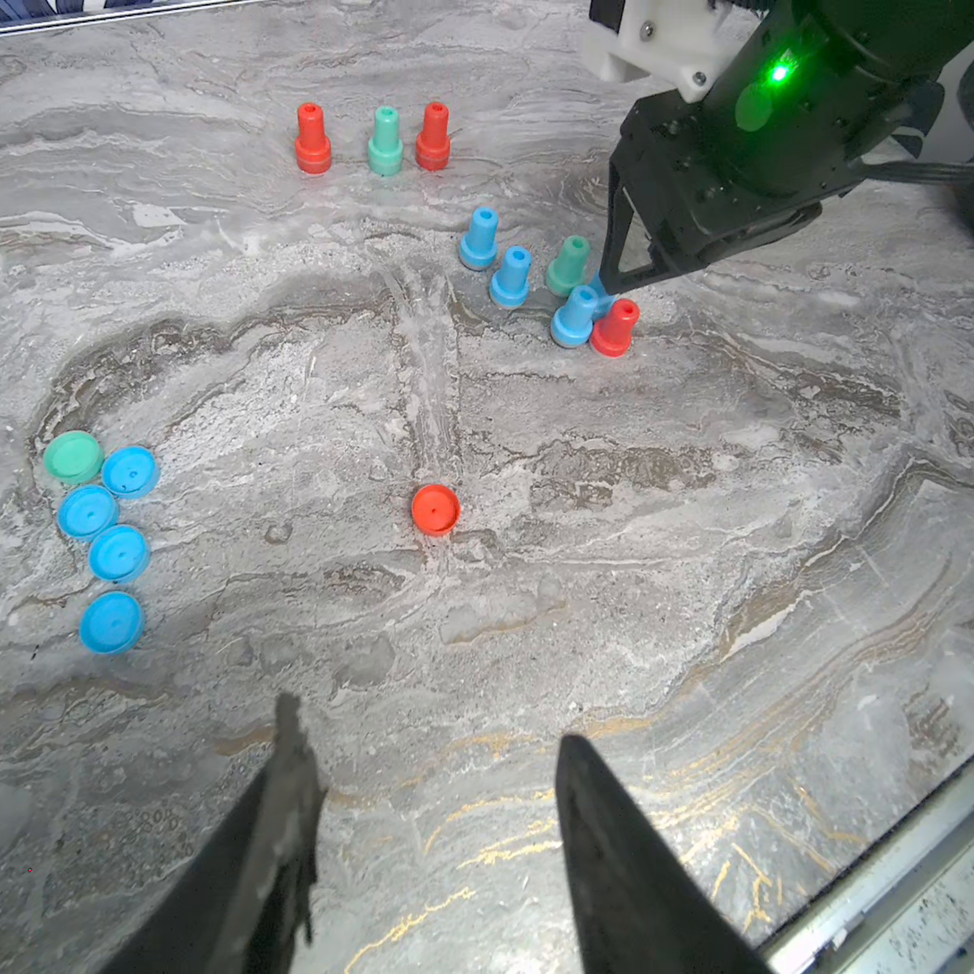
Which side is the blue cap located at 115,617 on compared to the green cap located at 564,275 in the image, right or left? left
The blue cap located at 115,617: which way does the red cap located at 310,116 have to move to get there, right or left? left
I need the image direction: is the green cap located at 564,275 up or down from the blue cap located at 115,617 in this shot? up
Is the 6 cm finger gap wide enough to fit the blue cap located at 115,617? Yes
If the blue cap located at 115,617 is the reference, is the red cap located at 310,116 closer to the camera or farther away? farther
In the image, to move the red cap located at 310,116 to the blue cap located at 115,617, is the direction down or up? down
